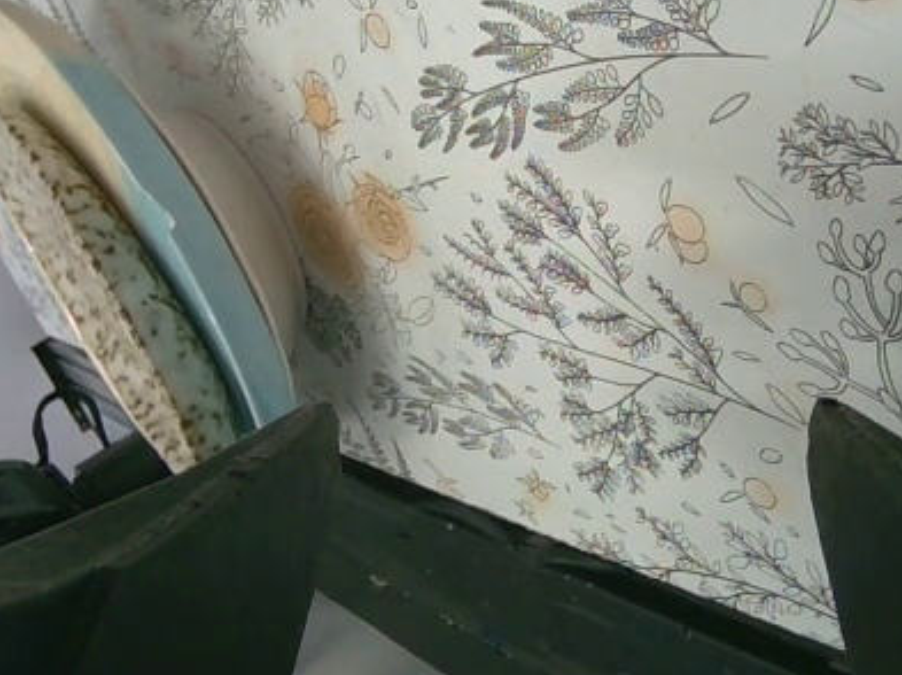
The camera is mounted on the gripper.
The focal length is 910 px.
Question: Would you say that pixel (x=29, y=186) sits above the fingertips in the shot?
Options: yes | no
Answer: yes

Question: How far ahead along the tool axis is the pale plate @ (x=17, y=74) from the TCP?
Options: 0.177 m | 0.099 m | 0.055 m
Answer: 0.177 m

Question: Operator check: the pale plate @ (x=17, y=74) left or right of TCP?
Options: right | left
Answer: left

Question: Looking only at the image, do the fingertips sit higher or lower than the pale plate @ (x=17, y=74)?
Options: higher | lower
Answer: lower

